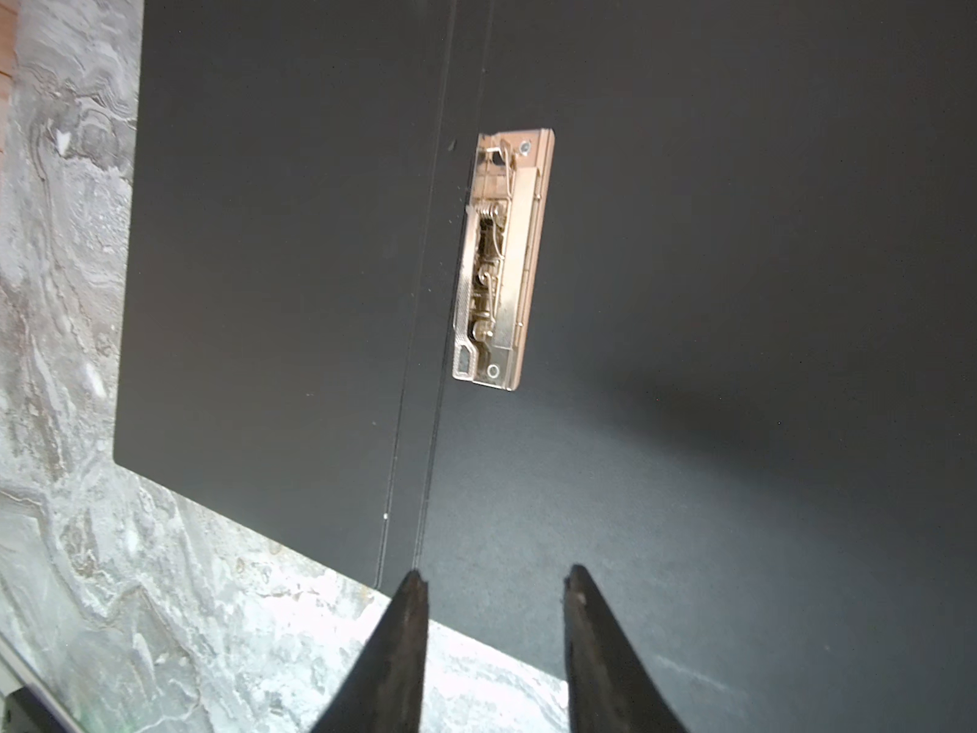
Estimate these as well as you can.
The estimated width of the metal clip located at (496,253) is 0.033 metres.
